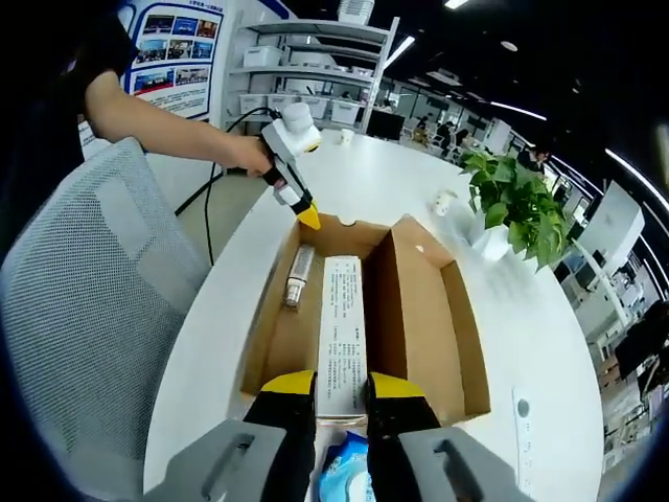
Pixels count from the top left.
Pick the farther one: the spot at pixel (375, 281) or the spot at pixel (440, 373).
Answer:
the spot at pixel (375, 281)
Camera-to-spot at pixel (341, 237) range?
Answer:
37.7 cm
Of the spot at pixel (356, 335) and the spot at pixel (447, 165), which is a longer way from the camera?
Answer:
the spot at pixel (447, 165)
